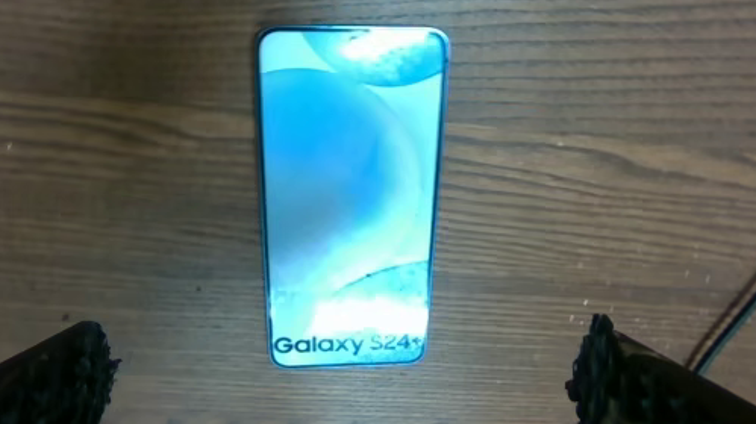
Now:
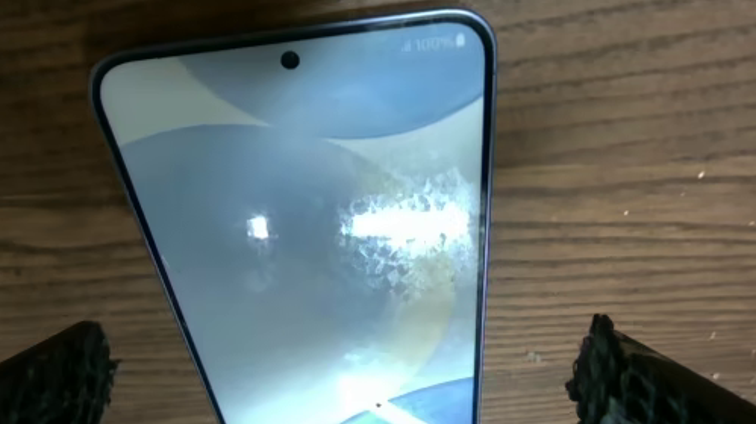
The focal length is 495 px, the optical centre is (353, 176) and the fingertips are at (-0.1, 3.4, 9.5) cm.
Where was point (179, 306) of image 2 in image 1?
[265, 190]
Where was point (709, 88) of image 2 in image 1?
[558, 92]
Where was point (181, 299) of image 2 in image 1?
[266, 185]
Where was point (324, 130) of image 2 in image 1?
[362, 79]
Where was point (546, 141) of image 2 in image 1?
[474, 110]
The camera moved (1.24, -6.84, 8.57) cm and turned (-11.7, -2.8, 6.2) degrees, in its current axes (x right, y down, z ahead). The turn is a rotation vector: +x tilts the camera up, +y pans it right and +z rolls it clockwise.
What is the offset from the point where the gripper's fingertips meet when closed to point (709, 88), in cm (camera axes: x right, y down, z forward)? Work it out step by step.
Same point in image 1: (558, 92)
Lens distortion: small
Corrected for the turn = (558, 92) rotated by (11.7, 2.8, -6.2) degrees = (584, -46)
Parallax in y = -46 - 88 = -134 px
Pixels from centre = -46 - 176 = -222 px
Depth = (focal length * move down - pixels from centre * move ahead) / parallax = (495 * (-6.84) - (-222) * 8.57) / (-134) = (-3385.8 - (-1902.54)) / (-134) = -1483.26 / (-134) = 11.1 cm
Right of the camera = (x - centre x) * depth / focal length = (709 - 353) * 11.1 / 495 = 8.0 cm
Down from the camera = (y - centre y) * depth / focal length = (88 - 176) * 11.1 / 495 = -2.0 cm
From the fingertips = (right, down, depth) - fingertips = (8.0, -2.0, 11.1) - (-0.1, 3.4, 9.5) = (8.1, -5.4, 1.6) cm
If I closed now, would that point be between the fingertips? no
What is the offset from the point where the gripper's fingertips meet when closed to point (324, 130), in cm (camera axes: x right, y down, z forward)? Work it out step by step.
Same point in image 1: (362, 79)
Lens distortion: small
Corrected for the turn = (362, 79) rotated by (11.7, 2.8, -6.2) degrees = (371, -34)
Parallax in y = -34 - 130 = -164 px
Pixels from centre = -34 - 176 = -210 px
Depth = (focal length * move down - pixels from centre * move ahead) / parallax = (495 * (-6.84) - (-210) * 8.57) / (-164) = (-3385.8 - (-1799.7)) / (-164) = -1586.1 / (-164) = 9.7 cm
Right of the camera = (x - centre x) * depth / focal length = (324 - 353) * 9.7 / 495 = -0.6 cm
Down from the camera = (y - centre y) * depth / focal length = (130 - 176) * 9.7 / 495 = -0.9 cm
From the fingertips = (right, down, depth) - fingertips = (-0.6, -0.9, 9.7) - (-0.1, 3.4, 9.5) = (-0.5, -4.3, 0.2) cm
If I closed now, would that point be between the fingertips? no
